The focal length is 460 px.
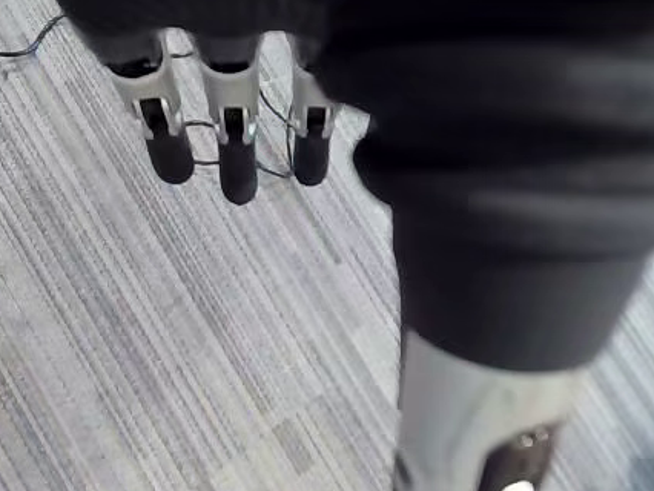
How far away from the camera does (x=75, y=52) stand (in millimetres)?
608

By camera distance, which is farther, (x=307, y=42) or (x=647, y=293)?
(x=647, y=293)

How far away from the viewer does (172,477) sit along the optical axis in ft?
1.692

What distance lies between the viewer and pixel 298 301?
654 millimetres

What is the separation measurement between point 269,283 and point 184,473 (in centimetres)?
25.7

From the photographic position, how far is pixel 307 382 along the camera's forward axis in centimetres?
62.3

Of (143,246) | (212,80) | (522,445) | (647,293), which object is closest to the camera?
(522,445)

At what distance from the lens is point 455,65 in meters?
0.054

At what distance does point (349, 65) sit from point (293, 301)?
60.0 centimetres

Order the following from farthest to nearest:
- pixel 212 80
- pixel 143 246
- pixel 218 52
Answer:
pixel 143 246, pixel 212 80, pixel 218 52

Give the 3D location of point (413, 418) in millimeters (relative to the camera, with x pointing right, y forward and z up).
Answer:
(13, 73, -27)

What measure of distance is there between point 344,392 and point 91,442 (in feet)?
1.062

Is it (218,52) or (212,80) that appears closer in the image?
(218,52)

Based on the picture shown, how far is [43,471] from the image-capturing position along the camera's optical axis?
0.466 metres

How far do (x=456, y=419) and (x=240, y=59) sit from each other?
4.24 inches

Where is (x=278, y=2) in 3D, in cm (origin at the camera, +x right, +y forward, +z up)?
(-0.8, 7.3, 3.8)

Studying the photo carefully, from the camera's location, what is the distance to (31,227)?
0.526 meters

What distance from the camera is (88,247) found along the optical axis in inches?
21.56

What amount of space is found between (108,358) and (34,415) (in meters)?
0.092

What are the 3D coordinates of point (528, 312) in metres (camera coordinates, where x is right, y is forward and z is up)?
(0.024, 0.058, -0.008)

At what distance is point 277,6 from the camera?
0.244 ft
